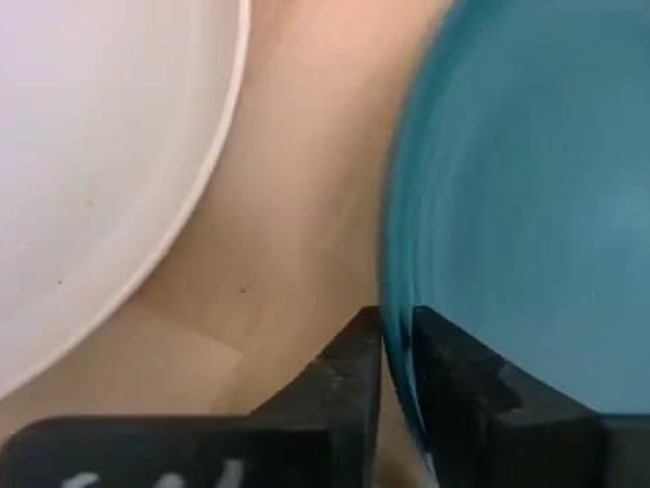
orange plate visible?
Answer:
Nope
grey plate visible?
Answer:
Yep
Not the pixel distance, the real one: how far is point column 95, row 204 from point column 171, row 361?
Answer:
They're about 0.040 meters apart.
